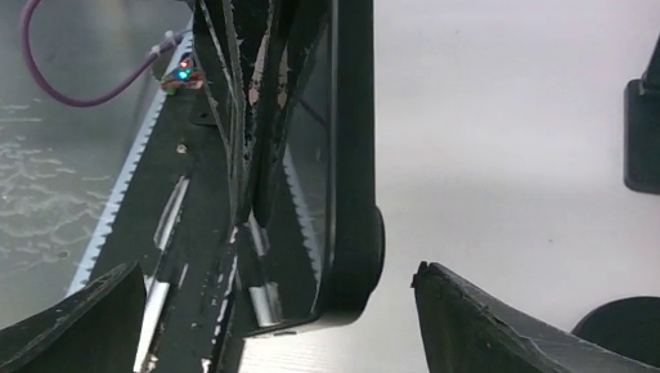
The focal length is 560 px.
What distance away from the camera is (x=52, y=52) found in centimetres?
59.9

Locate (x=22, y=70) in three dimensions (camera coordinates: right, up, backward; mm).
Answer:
(-335, 127, -585)

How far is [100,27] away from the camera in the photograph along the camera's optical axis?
0.617 metres

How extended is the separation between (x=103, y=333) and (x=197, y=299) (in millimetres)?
297

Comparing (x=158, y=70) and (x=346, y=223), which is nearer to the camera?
(x=346, y=223)

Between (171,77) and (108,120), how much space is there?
0.075 m

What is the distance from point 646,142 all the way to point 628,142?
0.041 ft

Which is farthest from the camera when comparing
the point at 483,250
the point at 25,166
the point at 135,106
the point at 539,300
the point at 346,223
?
the point at 135,106

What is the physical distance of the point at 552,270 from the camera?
39.1 cm

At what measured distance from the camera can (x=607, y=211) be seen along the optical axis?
41.7 centimetres

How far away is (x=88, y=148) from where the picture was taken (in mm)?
501

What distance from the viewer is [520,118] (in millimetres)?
481

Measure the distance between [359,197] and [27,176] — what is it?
0.486 metres

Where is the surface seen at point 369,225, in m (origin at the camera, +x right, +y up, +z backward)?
(0.006, -0.006, -0.086)

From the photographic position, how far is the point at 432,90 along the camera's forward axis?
0.511 m

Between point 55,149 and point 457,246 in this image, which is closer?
point 457,246

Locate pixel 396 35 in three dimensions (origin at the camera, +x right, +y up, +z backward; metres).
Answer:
(0.065, 0.149, -0.563)

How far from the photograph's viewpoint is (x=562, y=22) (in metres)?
0.551

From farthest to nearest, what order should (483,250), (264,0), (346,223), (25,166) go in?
(25,166) > (483,250) > (264,0) > (346,223)

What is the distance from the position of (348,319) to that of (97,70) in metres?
0.560

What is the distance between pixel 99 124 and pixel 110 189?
0.087 metres

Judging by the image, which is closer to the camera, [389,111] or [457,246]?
[457,246]

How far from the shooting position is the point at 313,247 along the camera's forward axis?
0.303 ft
